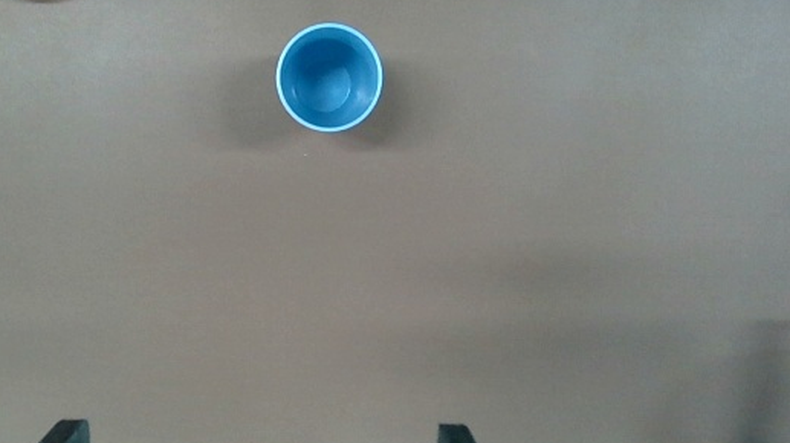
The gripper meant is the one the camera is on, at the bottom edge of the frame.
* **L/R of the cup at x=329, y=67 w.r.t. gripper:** right
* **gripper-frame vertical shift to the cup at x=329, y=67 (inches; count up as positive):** 6.1
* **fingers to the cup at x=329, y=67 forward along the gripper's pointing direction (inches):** 15.3
